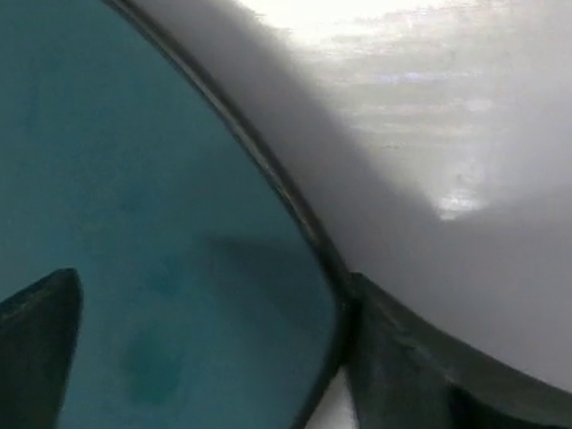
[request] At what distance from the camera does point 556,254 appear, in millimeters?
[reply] 121
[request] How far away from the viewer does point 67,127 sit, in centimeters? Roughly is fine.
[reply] 16
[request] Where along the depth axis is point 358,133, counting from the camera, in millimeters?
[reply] 135
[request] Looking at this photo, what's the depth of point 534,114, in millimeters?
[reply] 115
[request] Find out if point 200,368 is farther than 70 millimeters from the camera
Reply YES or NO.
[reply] YES
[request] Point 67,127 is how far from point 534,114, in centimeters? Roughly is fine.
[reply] 11
